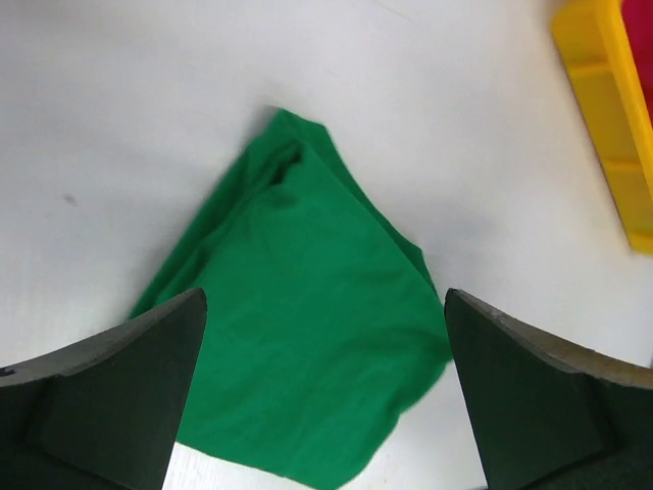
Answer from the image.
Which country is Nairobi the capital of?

Nairobi is the capital of Kenya.

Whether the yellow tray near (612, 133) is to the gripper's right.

yes

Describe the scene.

A piece of green cloth lies slightly rumpled on a white surface, between two dark gripper fingers. Part of a yellow container with a red interior shows at the upper right.

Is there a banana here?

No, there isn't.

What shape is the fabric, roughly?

Roughly four-sided, with uneven edges

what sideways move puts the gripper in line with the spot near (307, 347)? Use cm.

left by 1.4cm

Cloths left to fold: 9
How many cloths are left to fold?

9 cloths

